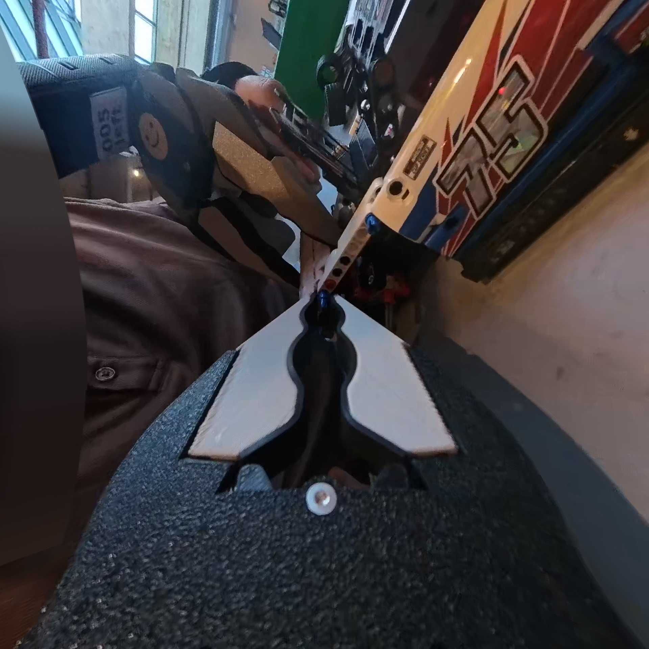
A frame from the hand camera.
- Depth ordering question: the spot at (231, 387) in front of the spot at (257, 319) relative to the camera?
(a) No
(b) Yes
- b
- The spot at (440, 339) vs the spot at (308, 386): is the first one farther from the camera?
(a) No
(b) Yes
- a
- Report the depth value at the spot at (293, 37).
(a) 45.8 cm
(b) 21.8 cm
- a
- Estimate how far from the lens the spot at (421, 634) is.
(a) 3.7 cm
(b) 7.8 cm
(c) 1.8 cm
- a
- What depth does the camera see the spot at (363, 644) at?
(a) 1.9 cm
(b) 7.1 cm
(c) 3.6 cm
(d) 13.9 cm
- c
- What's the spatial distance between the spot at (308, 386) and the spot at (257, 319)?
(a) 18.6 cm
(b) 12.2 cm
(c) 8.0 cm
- c
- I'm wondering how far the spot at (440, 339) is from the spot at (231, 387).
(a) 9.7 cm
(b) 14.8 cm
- a
